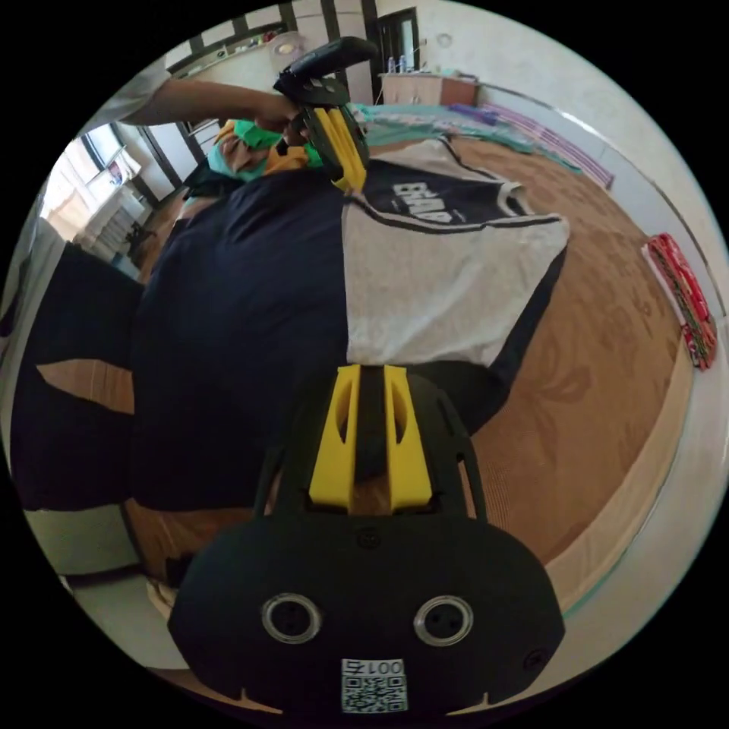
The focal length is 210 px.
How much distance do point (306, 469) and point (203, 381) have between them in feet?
0.892

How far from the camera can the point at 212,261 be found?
32.5 centimetres

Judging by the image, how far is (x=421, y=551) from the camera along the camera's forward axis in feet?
0.136

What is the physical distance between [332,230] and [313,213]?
0.079 m

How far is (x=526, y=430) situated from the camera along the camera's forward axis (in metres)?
0.201

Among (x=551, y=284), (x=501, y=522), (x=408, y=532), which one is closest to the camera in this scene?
(x=408, y=532)

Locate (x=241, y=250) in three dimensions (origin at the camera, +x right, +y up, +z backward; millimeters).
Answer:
(-238, 228, -325)

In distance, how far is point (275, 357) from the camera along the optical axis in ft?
0.817

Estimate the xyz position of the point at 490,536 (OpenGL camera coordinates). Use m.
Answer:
(0.034, -0.045, -0.043)

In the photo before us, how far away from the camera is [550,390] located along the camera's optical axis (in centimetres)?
21.1

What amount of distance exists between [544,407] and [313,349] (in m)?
0.291

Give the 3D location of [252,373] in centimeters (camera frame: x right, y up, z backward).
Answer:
(-14.3, -0.1, -24.5)

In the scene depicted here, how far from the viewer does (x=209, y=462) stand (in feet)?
0.684

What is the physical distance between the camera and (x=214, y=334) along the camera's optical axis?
269 millimetres

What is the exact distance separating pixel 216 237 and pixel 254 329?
1.026ft

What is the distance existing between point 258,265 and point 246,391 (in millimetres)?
215

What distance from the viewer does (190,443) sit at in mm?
215

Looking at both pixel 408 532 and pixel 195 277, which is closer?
pixel 408 532

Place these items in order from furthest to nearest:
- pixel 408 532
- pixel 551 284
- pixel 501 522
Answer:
pixel 551 284 > pixel 501 522 > pixel 408 532

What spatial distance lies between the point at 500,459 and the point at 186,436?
386 mm

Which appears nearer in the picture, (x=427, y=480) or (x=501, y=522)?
(x=427, y=480)

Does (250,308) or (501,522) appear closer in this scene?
(501,522)

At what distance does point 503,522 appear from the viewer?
173 millimetres
